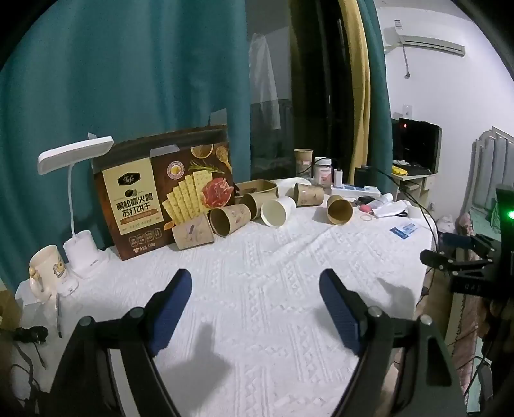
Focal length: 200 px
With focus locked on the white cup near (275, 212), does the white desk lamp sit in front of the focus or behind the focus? in front of the focus
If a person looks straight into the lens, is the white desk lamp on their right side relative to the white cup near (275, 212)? yes
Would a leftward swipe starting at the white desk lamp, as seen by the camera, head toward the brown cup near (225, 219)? no
